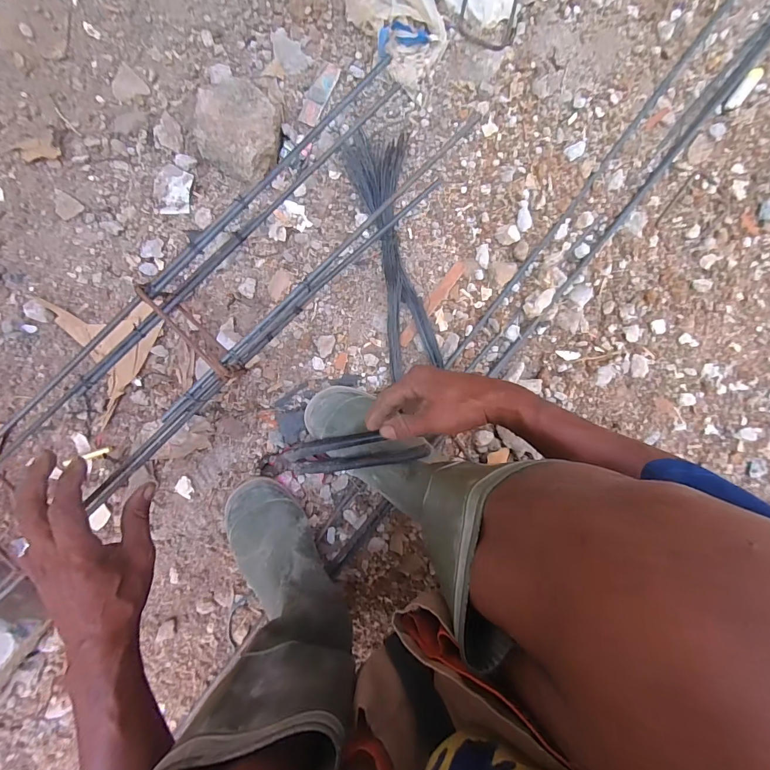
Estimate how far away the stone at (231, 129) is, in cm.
48.8
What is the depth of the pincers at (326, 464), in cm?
49.7
